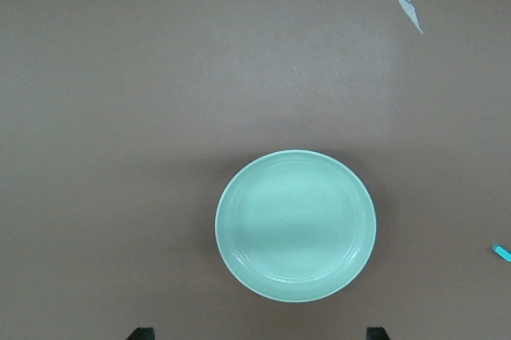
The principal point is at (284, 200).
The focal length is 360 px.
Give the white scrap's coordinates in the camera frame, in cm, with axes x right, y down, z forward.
(13.8, -21.8, 39.9)
